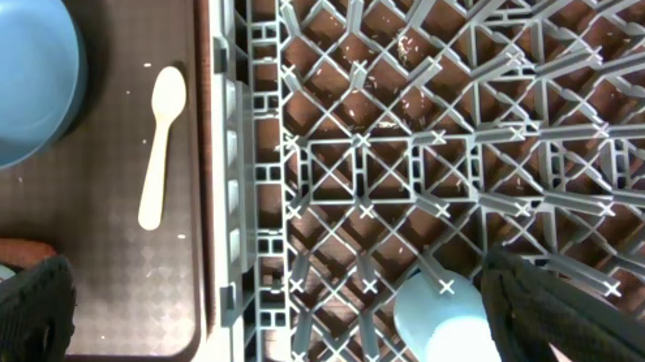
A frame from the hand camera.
Between saying the carrot is on the photo's right and saying it is on the photo's left, which is accurate, the first or the second?
Answer:
the second
If you pull the carrot toward the centre of the photo, on which side of it are you, right or left?
Answer:
right
